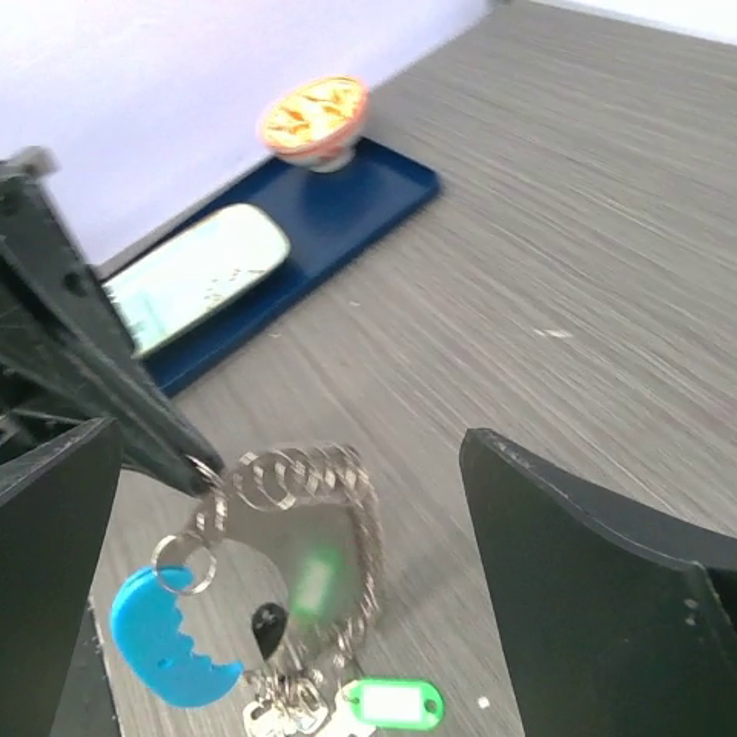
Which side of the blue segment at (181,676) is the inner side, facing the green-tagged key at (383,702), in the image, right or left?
Right
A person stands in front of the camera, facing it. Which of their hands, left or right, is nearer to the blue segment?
Right
